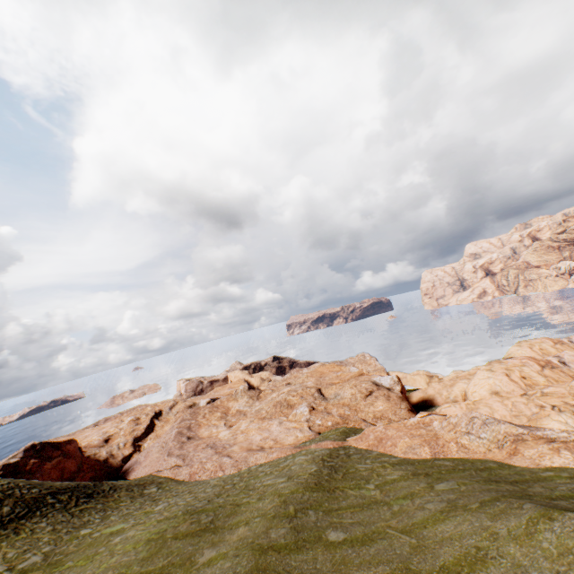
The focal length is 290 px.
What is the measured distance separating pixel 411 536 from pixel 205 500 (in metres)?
15.5

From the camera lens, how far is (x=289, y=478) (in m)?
20.9

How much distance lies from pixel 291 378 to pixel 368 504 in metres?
54.0

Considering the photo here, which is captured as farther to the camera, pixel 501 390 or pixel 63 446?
pixel 63 446

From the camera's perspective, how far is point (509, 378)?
105 ft

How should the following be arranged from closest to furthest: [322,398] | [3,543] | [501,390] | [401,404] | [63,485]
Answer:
[3,543] < [63,485] < [501,390] < [401,404] < [322,398]

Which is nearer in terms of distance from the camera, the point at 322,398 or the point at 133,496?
the point at 133,496

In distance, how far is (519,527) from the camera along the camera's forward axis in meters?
8.98

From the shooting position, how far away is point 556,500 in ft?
36.7

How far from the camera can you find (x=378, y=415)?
38812 millimetres

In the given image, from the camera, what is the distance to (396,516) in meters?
13.2

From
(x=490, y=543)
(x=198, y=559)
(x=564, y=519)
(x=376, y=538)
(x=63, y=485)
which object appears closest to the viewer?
(x=564, y=519)

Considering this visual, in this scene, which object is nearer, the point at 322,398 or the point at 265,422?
the point at 265,422

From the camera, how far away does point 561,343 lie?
51.1 m

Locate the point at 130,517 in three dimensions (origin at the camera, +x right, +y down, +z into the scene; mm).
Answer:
(-11222, 16559, 20578)

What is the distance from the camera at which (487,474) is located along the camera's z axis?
1617 centimetres

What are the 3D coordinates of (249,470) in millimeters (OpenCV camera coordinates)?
(-3564, 17564, 27484)

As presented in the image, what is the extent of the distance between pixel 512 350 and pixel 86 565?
64.8 meters

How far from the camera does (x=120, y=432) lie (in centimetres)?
5834

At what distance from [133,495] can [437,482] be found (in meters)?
26.2

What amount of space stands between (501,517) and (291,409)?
1394 inches

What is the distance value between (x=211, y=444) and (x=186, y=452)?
11.1 ft

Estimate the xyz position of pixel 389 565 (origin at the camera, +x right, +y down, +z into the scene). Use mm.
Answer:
(3550, 9627, 9922)
